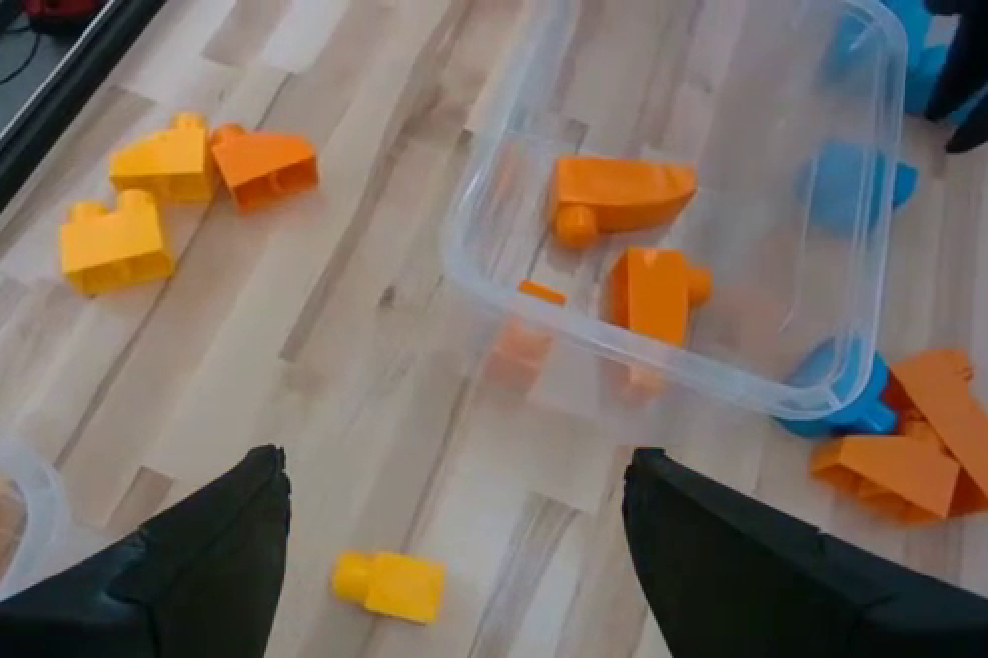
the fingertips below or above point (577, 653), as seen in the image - above
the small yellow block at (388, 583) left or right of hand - left
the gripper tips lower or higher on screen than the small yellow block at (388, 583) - higher
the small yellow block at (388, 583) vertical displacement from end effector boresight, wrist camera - down by 0.169 m
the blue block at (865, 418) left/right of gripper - right
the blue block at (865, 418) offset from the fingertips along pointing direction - 0.251 m
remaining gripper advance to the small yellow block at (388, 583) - 0.182 m
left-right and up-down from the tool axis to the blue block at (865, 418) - right by 0.266 m / down by 0.105 m
